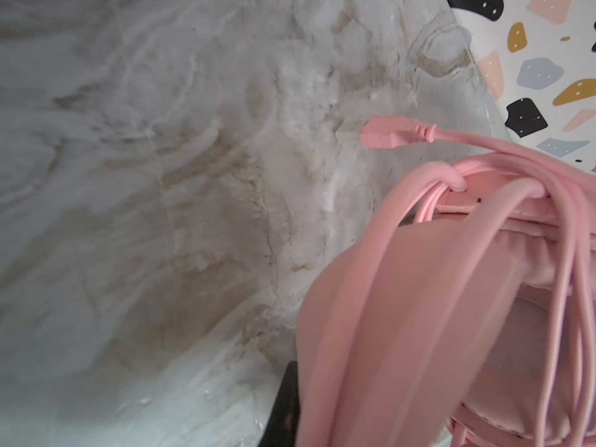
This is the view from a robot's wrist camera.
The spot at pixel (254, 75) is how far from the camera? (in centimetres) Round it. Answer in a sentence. The estimated depth of the spot at pixel (254, 75) from the camera is 12cm.
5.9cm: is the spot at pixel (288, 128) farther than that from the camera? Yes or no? Yes.
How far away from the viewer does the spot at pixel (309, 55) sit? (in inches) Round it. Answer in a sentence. In this image, the depth of the spot at pixel (309, 55) is roughly 5in.
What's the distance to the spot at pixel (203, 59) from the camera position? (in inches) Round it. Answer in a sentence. The distance between the lens and the spot at pixel (203, 59) is 4in.
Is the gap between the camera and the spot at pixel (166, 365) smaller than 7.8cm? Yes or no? No.
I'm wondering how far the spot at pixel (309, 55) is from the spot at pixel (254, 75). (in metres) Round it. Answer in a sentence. The spot at pixel (254, 75) and the spot at pixel (309, 55) are 0.03m apart.
